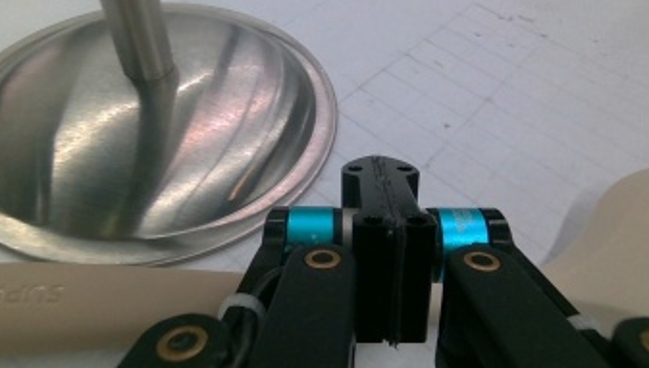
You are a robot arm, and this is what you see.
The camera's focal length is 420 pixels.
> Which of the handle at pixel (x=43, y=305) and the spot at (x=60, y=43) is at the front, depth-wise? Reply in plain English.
The closer one is the handle at pixel (x=43, y=305).
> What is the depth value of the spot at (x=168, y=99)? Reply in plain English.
It's roughly 169 millimeters from the lens.
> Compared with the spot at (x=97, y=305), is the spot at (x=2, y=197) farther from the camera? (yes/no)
yes
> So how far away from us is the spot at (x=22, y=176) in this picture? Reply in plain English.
The spot at (x=22, y=176) sits about 144 millimeters away.
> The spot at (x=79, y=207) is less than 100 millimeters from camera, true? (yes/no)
no
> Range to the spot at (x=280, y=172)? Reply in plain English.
It's roughly 156 millimeters from the lens.
